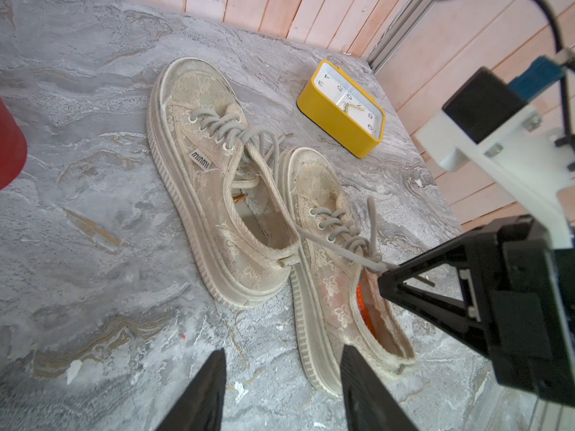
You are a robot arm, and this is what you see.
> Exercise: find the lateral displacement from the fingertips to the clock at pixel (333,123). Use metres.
Right 0.076 metres.
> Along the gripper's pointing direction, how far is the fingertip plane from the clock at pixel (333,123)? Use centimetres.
33.1 centimetres.
